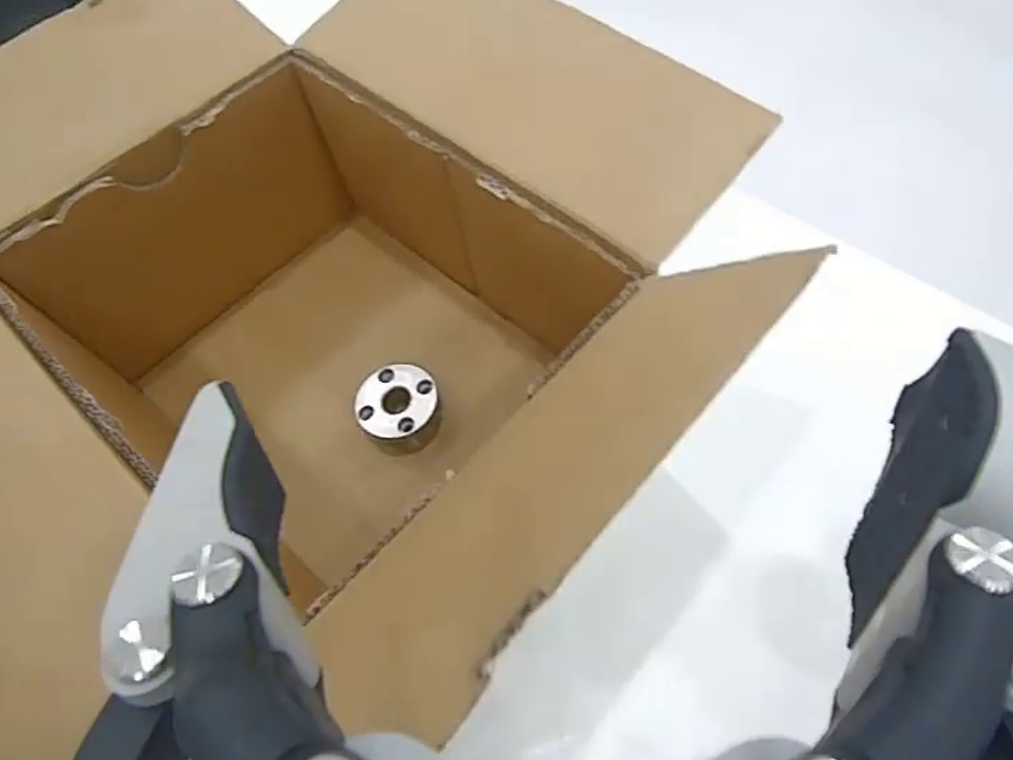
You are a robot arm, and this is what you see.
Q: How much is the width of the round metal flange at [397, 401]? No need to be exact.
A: Roughly 6 cm.
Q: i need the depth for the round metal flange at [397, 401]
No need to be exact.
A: The camera is 46 cm from the round metal flange at [397, 401].
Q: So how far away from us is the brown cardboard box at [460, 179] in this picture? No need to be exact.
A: It's roughly 41 cm from the lens.
